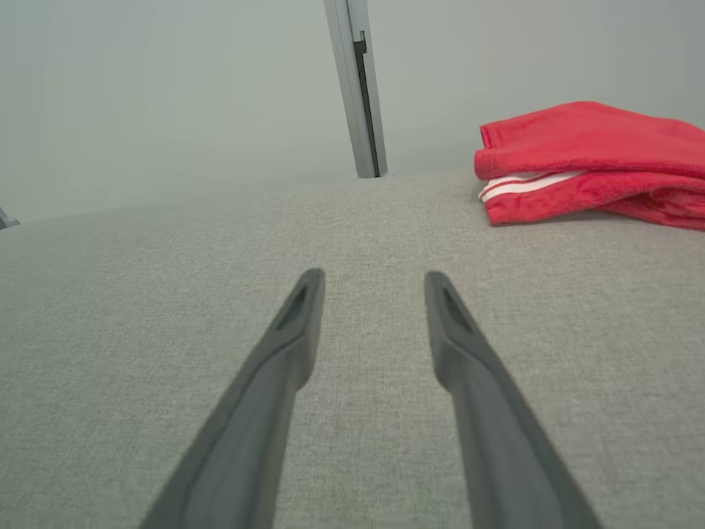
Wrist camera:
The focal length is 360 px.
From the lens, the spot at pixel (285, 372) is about 78 millimetres away.
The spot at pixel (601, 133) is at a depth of 289 millimetres.
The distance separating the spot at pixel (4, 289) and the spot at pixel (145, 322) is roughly 214 millimetres.
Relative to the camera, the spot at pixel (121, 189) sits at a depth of 885 millimetres.
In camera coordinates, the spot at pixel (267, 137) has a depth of 735 millimetres.
